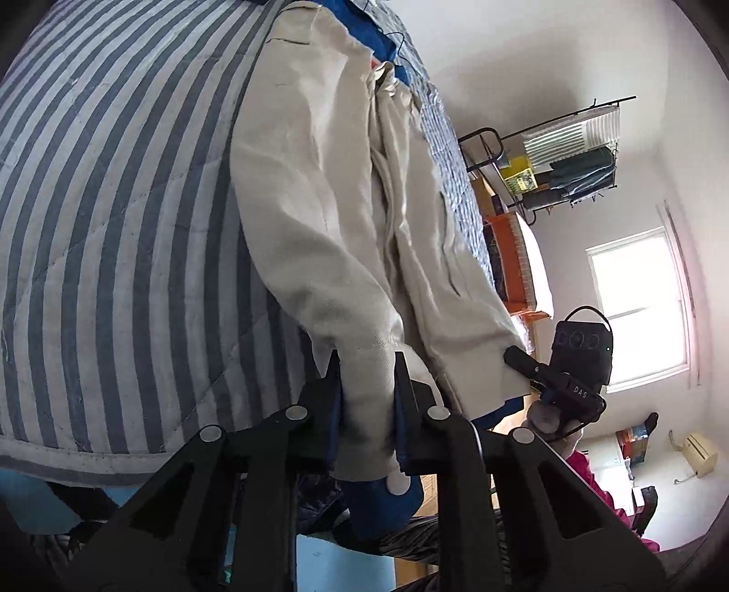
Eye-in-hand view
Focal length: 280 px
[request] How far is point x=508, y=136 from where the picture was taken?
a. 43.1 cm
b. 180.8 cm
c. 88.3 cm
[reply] b.
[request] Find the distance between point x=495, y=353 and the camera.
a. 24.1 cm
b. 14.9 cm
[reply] a.
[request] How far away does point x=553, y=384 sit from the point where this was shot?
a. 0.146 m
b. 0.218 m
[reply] b.
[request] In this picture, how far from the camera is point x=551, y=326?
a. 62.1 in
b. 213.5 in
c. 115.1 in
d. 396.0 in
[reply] c.
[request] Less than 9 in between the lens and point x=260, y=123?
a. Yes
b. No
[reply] a.
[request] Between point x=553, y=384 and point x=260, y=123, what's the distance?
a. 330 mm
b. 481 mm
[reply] a.
